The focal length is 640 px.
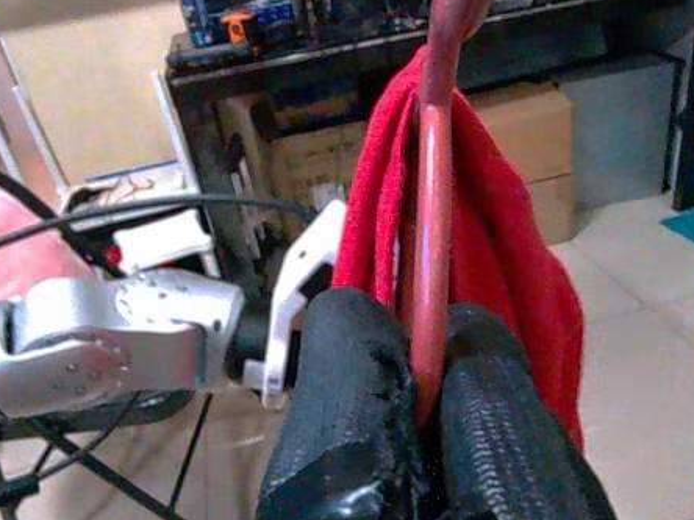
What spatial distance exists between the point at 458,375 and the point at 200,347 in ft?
0.925

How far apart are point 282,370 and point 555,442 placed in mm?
271

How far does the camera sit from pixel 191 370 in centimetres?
34.1

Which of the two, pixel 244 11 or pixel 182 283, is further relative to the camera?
pixel 244 11

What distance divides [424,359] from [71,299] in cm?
29.7

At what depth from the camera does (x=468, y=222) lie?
13.3 cm

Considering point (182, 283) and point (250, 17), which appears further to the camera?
point (250, 17)

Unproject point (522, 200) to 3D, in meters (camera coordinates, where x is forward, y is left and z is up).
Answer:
(0.139, -0.039, 0.013)

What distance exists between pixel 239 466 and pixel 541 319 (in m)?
1.200

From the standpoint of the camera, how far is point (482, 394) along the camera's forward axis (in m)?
0.069

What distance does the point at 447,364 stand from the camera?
0.076m

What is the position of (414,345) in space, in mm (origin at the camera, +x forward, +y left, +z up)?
(75, -8, -10)

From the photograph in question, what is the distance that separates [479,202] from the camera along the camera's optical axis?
5.20 inches

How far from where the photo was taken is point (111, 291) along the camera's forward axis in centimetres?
34.3

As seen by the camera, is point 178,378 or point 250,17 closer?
point 178,378

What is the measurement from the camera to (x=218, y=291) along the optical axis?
13.81 inches

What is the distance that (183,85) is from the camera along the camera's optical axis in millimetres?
1373

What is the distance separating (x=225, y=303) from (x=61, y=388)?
94 mm

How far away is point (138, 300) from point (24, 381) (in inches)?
2.68

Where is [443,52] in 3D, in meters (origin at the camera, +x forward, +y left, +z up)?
(0.090, -0.014, 0.030)

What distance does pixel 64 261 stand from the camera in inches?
37.82
